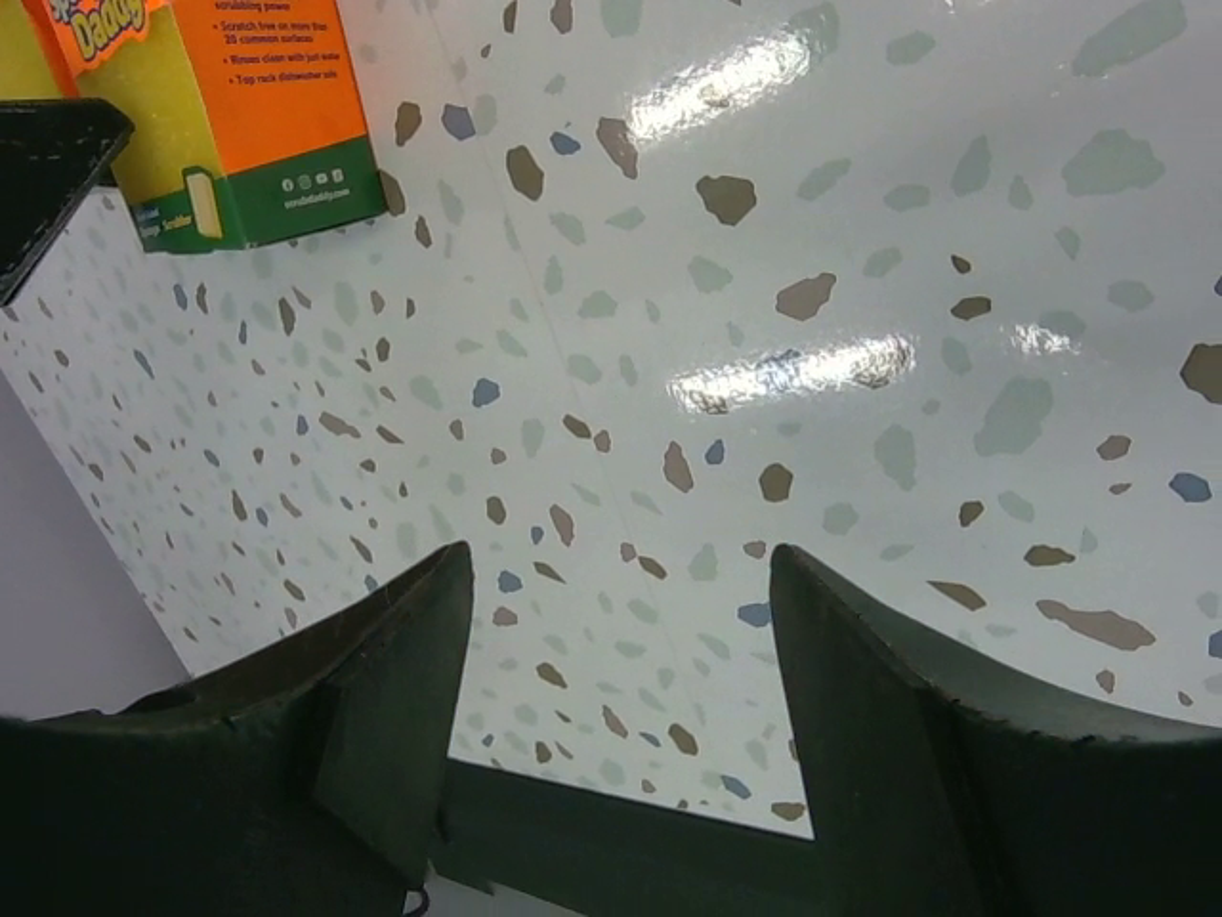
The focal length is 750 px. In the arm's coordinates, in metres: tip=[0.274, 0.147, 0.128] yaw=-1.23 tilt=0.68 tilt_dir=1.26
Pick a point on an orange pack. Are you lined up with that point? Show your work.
Orange pack: pixel (249, 153)
Spot straight below the gripper: (825, 378)
Offset right in the picture ≈ -0.190 m
Offset up in the picture ≈ 0.062 m
Picture right, in the arm's axes = (cos(yaw), sin(yaw)) = (cos(-1.23), sin(-1.23)) = (0.334, -0.942)
Picture up, in the arm's axes = (-sin(yaw), cos(yaw)) = (0.942, 0.334)
Move = offset right × picture right + offset up × picture up = -0.190 × (0.334, -0.942) + 0.062 × (0.942, 0.334) = (-0.005, 0.200) m
New position = tip + move = (0.274, 0.147) + (-0.005, 0.200) = (0.269, 0.347) m
Length of the move = √((-0.005)² + 0.200²) = 0.200 m
Lined up (within 0.02 m)? 0.200 ≥ 0.02, so no
